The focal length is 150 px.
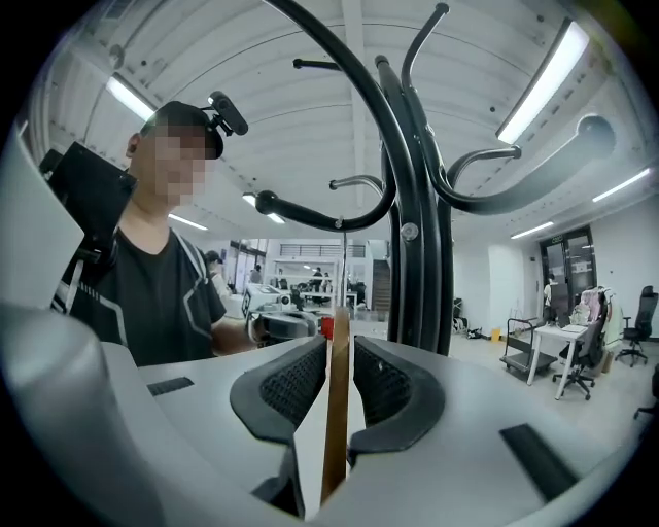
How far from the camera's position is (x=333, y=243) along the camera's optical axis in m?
4.812

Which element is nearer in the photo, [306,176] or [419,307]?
[419,307]

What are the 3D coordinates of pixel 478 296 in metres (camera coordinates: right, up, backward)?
(3.531, -0.871, -3.041)

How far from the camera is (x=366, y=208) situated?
299.2 cm

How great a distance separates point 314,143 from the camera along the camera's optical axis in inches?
62.24

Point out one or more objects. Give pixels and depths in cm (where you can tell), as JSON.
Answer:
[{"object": "post", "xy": [416, 256], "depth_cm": 10.7}, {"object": "wire", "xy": [344, 257]}]

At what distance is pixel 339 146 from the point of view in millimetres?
1625

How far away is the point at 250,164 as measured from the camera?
1.872 metres

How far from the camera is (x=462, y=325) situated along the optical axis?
11.122 feet

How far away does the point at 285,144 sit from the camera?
1.580m

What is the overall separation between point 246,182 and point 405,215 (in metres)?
3.060

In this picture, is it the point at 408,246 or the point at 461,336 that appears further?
the point at 461,336

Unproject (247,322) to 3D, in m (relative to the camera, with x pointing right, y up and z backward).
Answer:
(-0.177, -0.121, -0.274)

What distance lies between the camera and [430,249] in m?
0.106

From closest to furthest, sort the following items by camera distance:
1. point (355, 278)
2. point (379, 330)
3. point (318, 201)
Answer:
point (318, 201) < point (379, 330) < point (355, 278)

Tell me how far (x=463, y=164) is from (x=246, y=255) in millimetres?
5642

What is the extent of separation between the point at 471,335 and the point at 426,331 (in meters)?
4.740

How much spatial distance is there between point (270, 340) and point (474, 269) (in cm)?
468.1
